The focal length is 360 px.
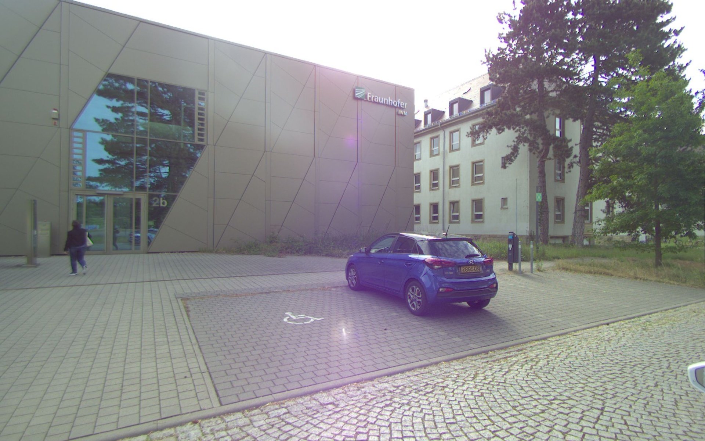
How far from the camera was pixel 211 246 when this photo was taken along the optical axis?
17.0 metres

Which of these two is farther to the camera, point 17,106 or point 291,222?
point 291,222

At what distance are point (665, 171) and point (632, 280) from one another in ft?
21.3

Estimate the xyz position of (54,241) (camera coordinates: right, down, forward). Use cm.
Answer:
(-1189, 68, 1428)

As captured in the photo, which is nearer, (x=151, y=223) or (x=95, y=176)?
(x=151, y=223)

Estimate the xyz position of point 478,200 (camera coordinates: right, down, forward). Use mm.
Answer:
(13585, -2441, 39881)

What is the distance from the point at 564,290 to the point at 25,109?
19.5 meters

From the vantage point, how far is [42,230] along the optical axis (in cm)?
1357

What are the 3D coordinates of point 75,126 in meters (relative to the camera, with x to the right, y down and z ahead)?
(-11.33, -3.77, 14.64)

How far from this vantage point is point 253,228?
1822 cm

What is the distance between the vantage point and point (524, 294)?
28.3 feet

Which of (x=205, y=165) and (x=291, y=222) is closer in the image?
(x=205, y=165)

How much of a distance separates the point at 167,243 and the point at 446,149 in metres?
28.6

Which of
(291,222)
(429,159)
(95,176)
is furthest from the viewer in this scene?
(429,159)

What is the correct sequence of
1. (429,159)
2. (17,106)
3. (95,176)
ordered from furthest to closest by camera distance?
(429,159)
(95,176)
(17,106)

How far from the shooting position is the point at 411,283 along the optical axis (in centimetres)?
671

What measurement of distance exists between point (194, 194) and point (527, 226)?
81.5 feet

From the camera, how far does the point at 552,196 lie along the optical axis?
31.1 m

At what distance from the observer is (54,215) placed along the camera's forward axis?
1429cm

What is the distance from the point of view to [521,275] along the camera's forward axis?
11.6 m

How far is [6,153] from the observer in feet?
44.6

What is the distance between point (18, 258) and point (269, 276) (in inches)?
374

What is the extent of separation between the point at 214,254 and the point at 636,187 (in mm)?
16608
